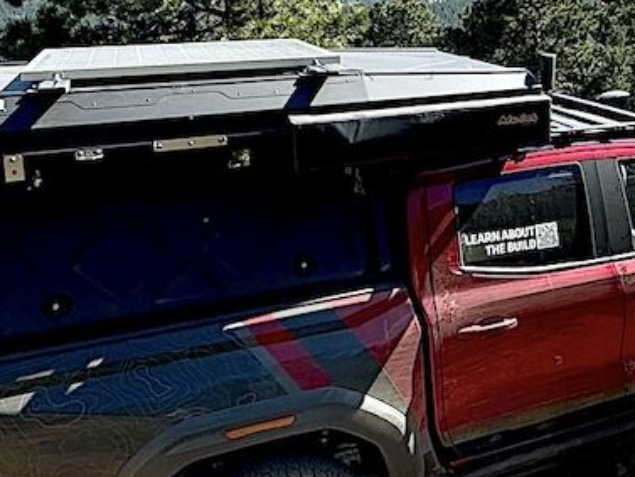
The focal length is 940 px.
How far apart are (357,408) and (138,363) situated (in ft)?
2.58

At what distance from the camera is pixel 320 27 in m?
22.3

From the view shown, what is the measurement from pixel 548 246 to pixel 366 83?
1.08 metres

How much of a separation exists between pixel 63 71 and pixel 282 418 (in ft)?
4.82

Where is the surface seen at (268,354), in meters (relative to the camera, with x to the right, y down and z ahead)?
(-0.15, 0.42, 3.57)

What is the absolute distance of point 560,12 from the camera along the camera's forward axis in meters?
40.2

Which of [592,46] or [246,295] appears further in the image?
[592,46]

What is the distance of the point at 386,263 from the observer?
3.85 metres

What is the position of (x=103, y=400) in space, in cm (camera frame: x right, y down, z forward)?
(-67, 53, 343)

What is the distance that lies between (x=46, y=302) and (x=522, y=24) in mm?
38416

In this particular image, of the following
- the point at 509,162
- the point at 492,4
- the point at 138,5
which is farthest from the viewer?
the point at 492,4

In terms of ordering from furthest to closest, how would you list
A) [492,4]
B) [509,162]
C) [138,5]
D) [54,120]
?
[492,4]
[138,5]
[509,162]
[54,120]

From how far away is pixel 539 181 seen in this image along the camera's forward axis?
4.10m

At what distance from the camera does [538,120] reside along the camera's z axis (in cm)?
385

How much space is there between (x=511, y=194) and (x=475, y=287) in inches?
17.8

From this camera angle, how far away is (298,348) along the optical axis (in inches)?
142

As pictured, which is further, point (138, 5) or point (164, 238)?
point (138, 5)

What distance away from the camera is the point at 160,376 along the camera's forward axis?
3487 mm

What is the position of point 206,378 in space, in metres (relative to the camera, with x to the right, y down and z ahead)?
(-0.36, 0.49, 3.52)

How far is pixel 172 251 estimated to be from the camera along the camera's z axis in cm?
371

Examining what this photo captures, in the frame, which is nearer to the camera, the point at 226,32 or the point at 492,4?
the point at 226,32

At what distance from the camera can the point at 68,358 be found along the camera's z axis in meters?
3.45

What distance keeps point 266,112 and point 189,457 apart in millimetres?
1232
